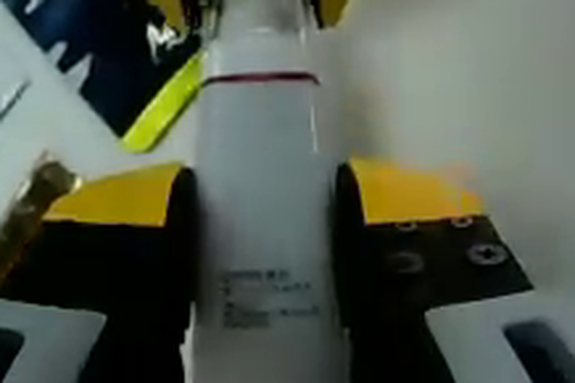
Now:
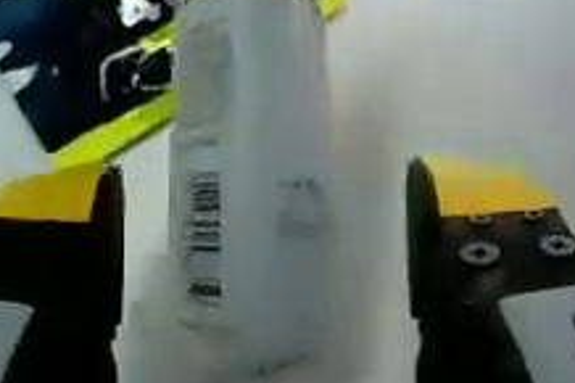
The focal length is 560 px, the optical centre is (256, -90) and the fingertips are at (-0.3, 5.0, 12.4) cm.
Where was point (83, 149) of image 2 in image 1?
[148, 123]
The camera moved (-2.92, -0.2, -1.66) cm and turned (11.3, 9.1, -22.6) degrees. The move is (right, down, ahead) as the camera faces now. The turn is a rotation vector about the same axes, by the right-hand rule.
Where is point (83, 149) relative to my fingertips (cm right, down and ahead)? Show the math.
Same point in image 1: (148, 123)
Lens distortion: significant, but it mostly cancels in the depth
Corrected for the turn = (148, 123) rotated by (-11.3, -9.1, 22.6) degrees = (-72, 187)
Shift in x = -72 - 83 = -155 px
Pixels from centre = -72 - 256 = -328 px
Depth = (focal length * move right - pixels from centre * move ahead) / shift = (560 * (-2.92) - (-328) * (-1.66)) / (-155) = (-1635.2 - 544.48) / (-155) = -2179.68 / (-155) = 14.1 cm
Right of the camera ~ -4.8 cm
Down from the camera ~ 6.7 cm
From the fingertips = (right, down, depth) - fingertips = (-4.8, 6.7, 14.1) - (-0.3, 5.0, 12.4) = (-4.5, 1.7, 1.7) cm
Between the fingers? no
